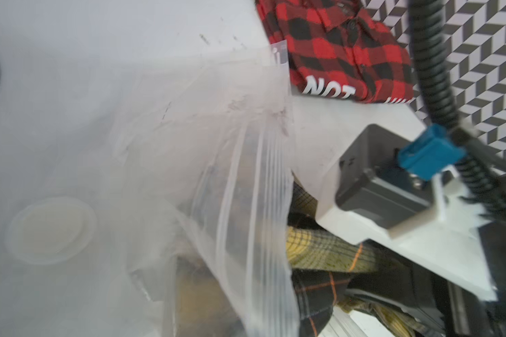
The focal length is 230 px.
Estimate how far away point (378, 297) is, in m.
0.147
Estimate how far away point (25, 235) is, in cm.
20.2
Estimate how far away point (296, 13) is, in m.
0.388
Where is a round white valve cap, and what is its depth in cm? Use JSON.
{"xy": [51, 231], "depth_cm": 20.9}
